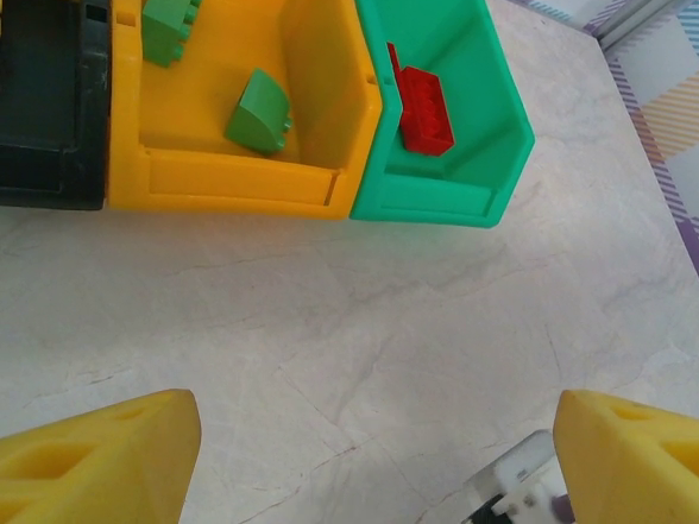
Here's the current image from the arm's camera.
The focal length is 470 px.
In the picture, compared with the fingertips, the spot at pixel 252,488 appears lower.
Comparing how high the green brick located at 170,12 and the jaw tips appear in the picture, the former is higher.
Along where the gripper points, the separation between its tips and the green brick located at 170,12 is 0.206 m.
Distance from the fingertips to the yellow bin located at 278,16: 0.307 m.
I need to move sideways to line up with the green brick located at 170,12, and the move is 0.108 m to the left.
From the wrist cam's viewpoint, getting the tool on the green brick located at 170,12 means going up.
